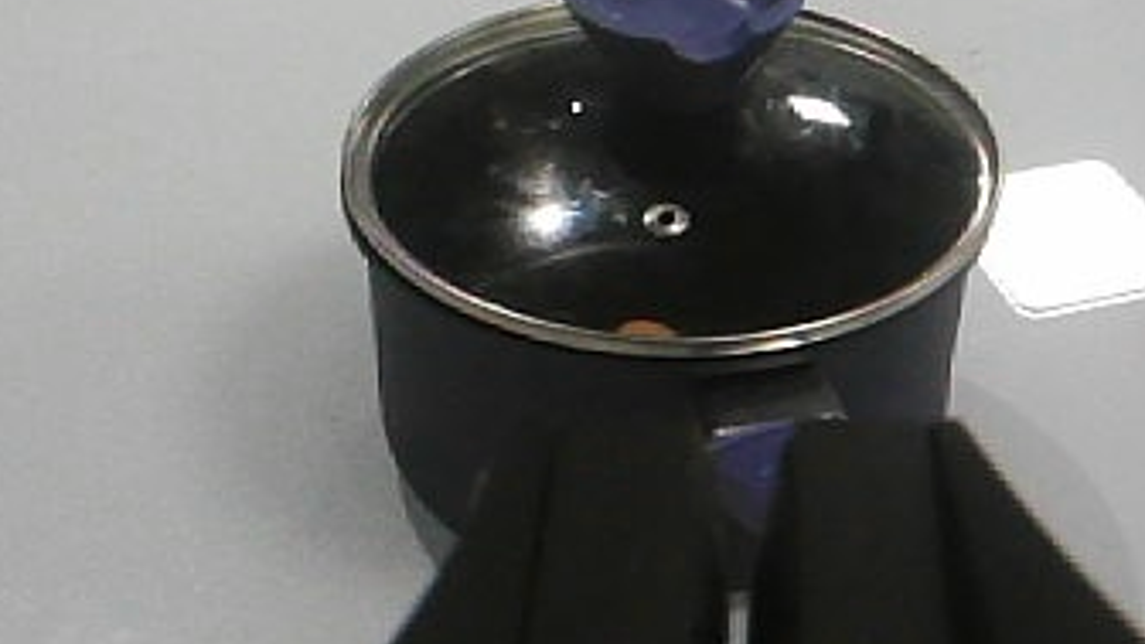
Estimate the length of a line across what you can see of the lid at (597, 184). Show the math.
True size ≈ 16.6 cm
Edge pixels: (350, 212), (993, 140)
Apparent size = √((993 − 350)² + (212 − 140)²) = 647 px
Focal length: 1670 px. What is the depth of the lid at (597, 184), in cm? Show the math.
Distance = focal length × true size ÷ apparent size = 1670 × 16.6 ÷ 647 = 42.8 cm
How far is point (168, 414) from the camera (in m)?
0.481
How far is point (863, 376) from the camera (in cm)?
39.2
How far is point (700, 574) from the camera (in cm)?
9.9
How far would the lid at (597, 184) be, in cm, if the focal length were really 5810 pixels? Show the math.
Distance = focal length × true size ÷ apparent size = 5810 × 16.6 ÷ 647 = 149.1 cm
